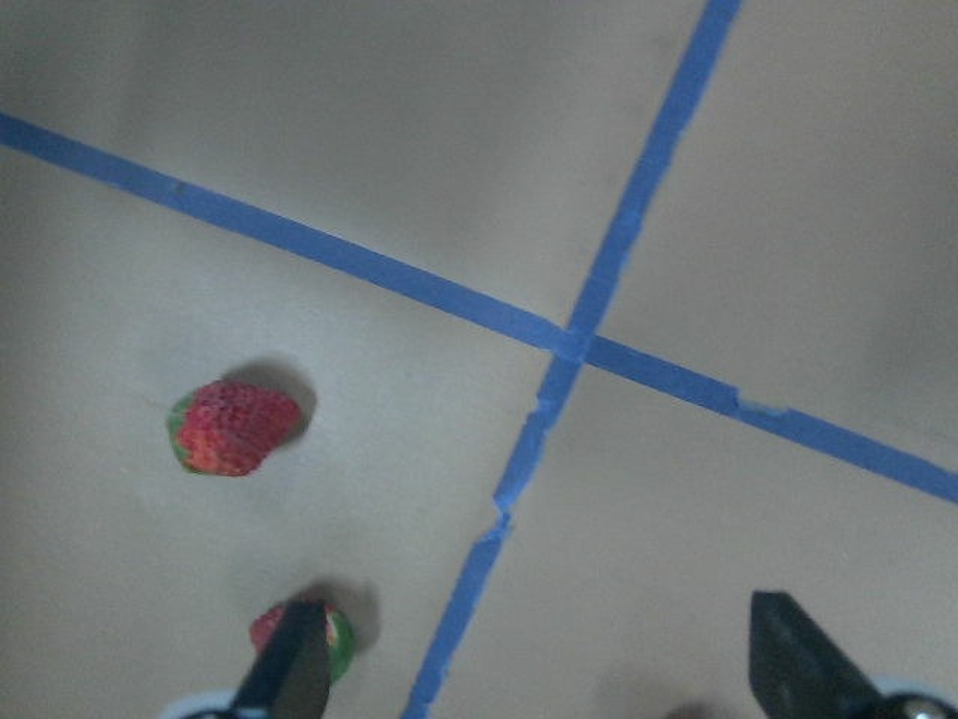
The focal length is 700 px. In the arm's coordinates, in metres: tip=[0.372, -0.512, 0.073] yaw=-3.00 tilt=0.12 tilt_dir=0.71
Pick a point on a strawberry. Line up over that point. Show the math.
Strawberry: at (225, 427)
Where the gripper would land: (541, 496)
Offset right in the picture ≈ -0.096 m
Offset up in the picture ≈ 0.030 m
Picture right, in the arm's axes = (cos(yaw), sin(yaw)) = (cos(-3.00), sin(-3.00)) = (-0.990, -0.141)
Picture up, in the arm's axes = (-sin(yaw), cos(yaw)) = (0.141, -0.990)
Move = offset right × picture right + offset up × picture up = -0.096 × (-0.990, -0.141) + 0.030 × (0.141, -0.990) = (0.099, -0.016) m
Goal = tip + move = (0.372, -0.512) + (0.099, -0.016) = (0.471, -0.528) m
Distance to move = √(0.099² + (-0.016)²) = 0.100 m
Lined up before moving (within 0.02 m)? 0.100 ≥ 0.02, so no
